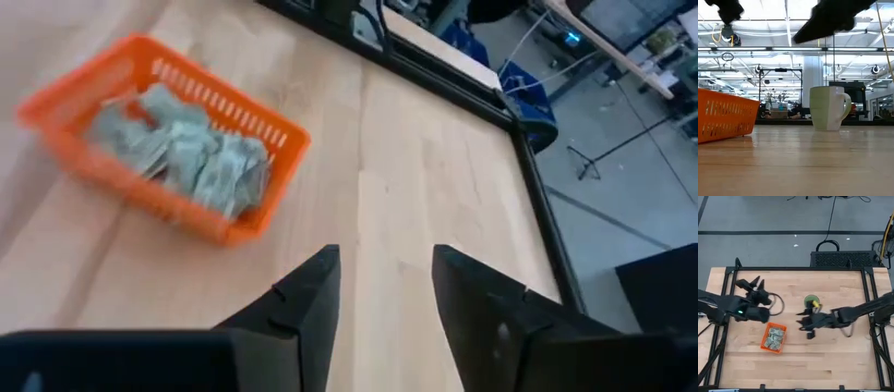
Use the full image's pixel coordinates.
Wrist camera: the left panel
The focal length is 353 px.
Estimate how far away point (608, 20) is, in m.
2.002
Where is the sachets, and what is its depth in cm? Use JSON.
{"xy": [179, 147], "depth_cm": 24.4}
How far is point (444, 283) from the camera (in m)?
0.094
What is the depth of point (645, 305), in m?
2.259
